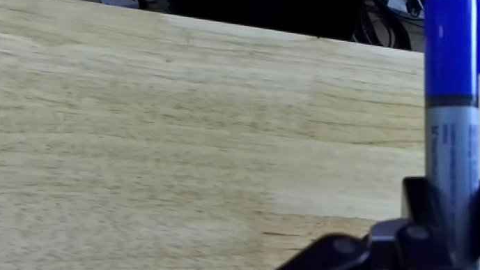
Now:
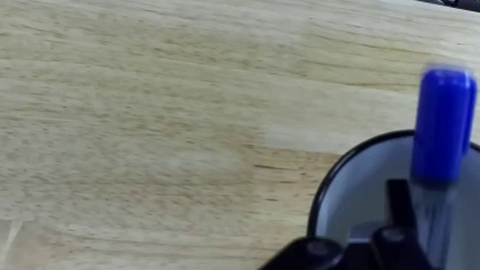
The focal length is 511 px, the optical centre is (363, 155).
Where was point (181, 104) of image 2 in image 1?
[191, 171]
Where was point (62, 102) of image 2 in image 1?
[74, 175]
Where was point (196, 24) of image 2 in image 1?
[205, 88]
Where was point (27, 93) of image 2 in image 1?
[40, 167]
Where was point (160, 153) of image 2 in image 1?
[171, 223]
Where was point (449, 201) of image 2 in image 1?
moved
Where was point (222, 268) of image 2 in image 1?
out of view
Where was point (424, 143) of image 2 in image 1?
moved
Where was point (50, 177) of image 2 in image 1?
[63, 254]
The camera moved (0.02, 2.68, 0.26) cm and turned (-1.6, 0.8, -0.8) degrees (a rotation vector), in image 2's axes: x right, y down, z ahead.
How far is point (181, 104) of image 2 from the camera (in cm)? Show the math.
Match in image 1: (191, 171)
Lens distortion: small
Without the rotation = (191, 171) rotated by (1.6, -0.8, 0.8) degrees = (183, 154)
Parallax in y = 154 - 104 = 50 px
Pixels from centre = 154 - 155 = -1 px
Depth = (focal length · move down - pixels from centre · move ahead) / parallax = (511 · 2.68 - (-1) · 0.26) / 50 = (1369.48 - (-0.26)) / 50 = 1369.74 / 50 = 27.4 cm
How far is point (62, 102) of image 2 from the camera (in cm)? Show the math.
Match in image 1: (74, 175)
Lens distortion: small
Without the rotation = (74, 175) rotated by (1.6, -0.8, 0.8) degrees = (65, 157)
Parallax in y = 157 - 102 = 55 px
Pixels from centre = 157 - 155 = 2 px
Depth = (focal length · move down - pixels from centre · move ahead) / parallax = (511 · 2.68 - 2 · 0.26) / 55 = (1369.48 - 0.52) / 55 = 1368.96 / 55 = 24.9 cm
